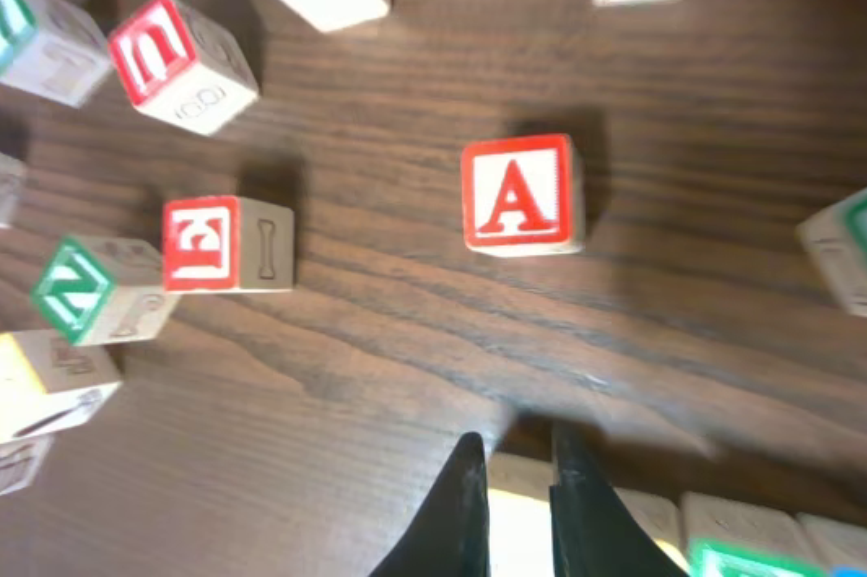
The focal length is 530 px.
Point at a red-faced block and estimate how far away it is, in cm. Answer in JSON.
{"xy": [226, 233], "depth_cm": 16.6}
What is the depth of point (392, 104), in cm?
18.5
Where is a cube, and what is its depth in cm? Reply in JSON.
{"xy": [187, 78], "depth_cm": 17.5}
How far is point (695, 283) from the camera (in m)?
0.157
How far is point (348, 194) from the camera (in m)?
0.189
